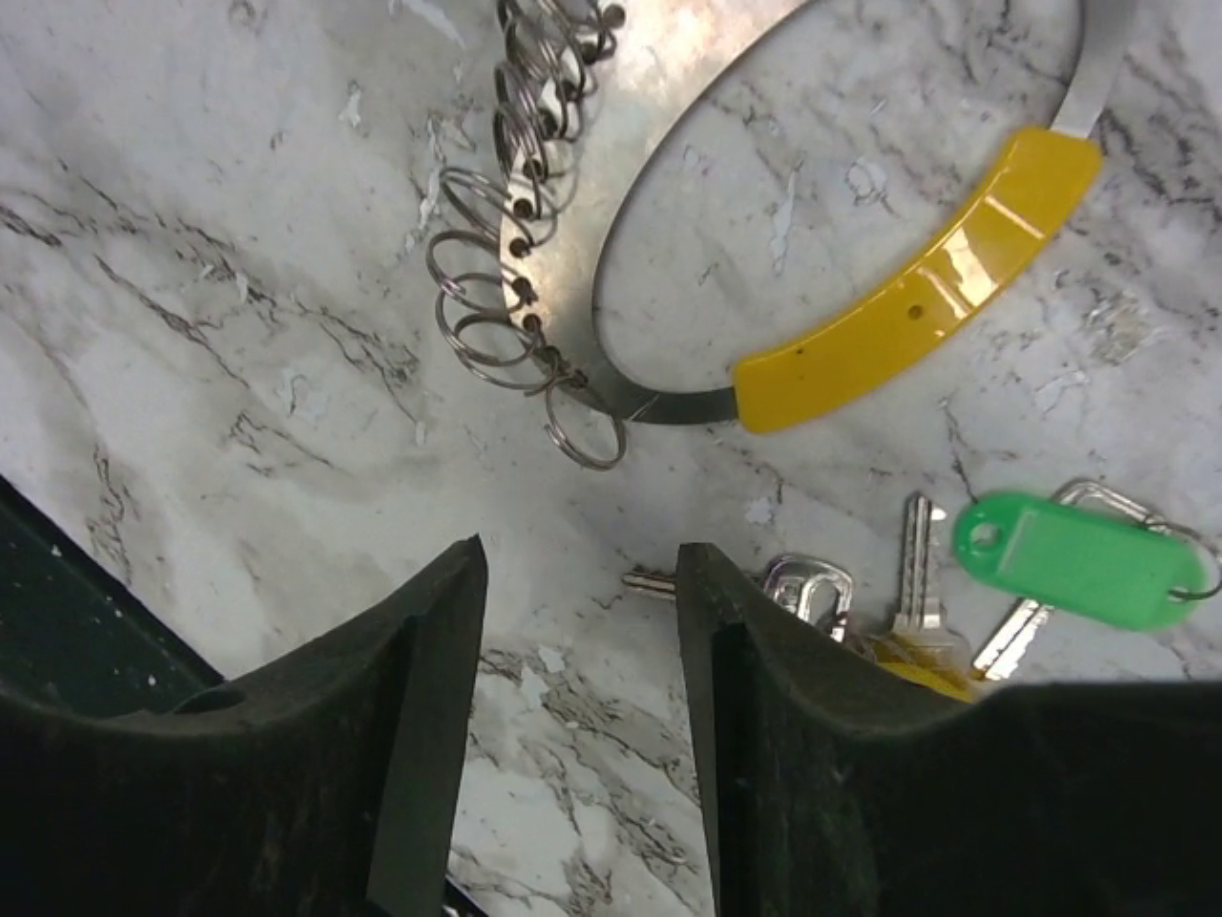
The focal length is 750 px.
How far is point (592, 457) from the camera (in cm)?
17.6
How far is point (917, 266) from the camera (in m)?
0.15
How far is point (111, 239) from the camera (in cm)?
18.1
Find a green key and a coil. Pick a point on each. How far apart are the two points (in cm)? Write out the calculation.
Green key: at (1072, 558), depth ≈ 15.9 cm
Coil: at (558, 39), depth ≈ 14.9 cm
Gap in the image plane ≈ 15.1 cm
Depth gap = 15.9 - 14.9 = 1.0 cm
Straight-line distance = sqrt(gap in the image plane^2 + depth gap^2) = sqrt(15.1^2 + 1.0^2) = 15.1 cm
